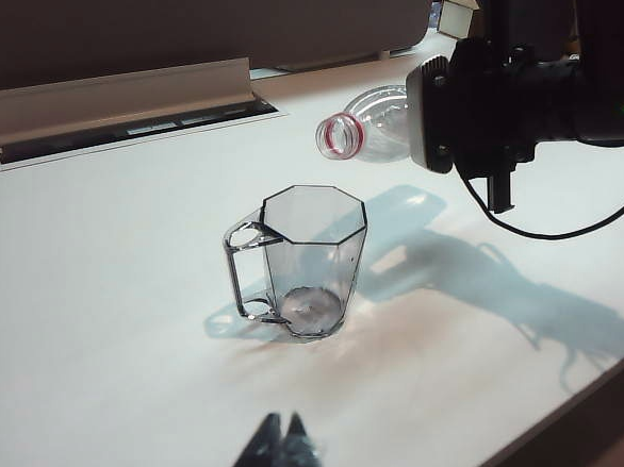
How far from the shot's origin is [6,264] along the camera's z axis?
452 millimetres

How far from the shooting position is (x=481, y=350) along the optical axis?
0.384 metres

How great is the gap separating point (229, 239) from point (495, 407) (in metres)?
0.227

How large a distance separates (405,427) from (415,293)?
13.6 centimetres

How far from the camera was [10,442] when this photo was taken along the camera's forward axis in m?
0.316

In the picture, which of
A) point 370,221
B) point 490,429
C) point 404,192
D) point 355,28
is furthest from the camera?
point 355,28

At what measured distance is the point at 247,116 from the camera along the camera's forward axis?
0.734 metres

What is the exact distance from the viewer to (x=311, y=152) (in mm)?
648

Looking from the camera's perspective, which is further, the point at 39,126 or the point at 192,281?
the point at 39,126

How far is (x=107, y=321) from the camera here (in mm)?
400

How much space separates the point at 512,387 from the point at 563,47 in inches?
35.25

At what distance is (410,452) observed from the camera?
1.035 feet

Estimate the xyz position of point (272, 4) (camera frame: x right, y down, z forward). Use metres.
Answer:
(-0.063, -0.362, 0.776)

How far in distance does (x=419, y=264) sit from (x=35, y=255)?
1.189ft

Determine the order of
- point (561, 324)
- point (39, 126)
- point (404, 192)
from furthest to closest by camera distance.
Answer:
point (39, 126) > point (404, 192) > point (561, 324)

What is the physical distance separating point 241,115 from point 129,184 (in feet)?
0.753

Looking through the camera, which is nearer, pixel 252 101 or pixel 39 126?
pixel 39 126

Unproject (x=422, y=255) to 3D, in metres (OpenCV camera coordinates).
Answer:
(0.110, 0.022, 0.479)

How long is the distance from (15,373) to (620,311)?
0.496 meters

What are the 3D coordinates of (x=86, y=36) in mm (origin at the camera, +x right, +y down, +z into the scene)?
(-298, -261, 660)

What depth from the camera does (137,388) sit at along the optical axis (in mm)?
350

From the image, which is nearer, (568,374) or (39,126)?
(568,374)

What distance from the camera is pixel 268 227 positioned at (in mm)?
349
